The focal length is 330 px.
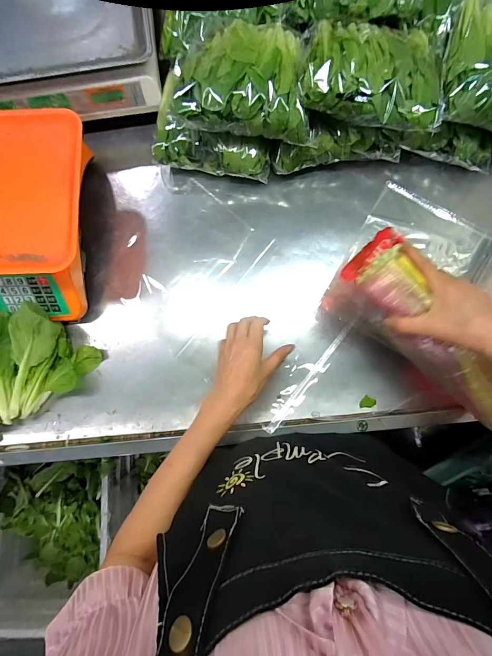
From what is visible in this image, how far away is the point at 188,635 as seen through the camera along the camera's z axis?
0.182 metres

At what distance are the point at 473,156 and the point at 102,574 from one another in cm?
73.0

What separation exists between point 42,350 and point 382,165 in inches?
25.21

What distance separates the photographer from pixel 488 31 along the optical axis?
1.455ft

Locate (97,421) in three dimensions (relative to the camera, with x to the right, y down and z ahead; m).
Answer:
(-0.236, 0.149, 0.531)

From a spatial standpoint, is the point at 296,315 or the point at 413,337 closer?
the point at 413,337

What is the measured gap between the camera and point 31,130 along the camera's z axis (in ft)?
1.521

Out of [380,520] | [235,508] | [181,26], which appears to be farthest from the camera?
[181,26]

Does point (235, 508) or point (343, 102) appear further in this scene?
point (343, 102)

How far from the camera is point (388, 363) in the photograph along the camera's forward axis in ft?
1.755

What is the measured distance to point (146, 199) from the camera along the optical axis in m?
0.580

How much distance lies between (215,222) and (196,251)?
0.060 meters

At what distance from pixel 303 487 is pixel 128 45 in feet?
2.128

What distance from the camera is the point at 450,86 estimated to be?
45.9cm

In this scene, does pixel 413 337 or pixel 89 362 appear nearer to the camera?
pixel 413 337

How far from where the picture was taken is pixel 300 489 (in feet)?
0.947

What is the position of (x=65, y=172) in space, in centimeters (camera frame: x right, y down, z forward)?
(-25.1, -21.5, 46.4)

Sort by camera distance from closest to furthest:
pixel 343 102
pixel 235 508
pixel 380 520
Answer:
pixel 380 520, pixel 235 508, pixel 343 102

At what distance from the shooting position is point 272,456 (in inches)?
14.68

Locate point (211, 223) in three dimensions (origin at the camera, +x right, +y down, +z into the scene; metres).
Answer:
(-0.059, -0.177, 0.567)

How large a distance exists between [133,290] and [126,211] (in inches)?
5.50

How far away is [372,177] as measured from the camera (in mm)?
589

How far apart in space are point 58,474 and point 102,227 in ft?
2.994
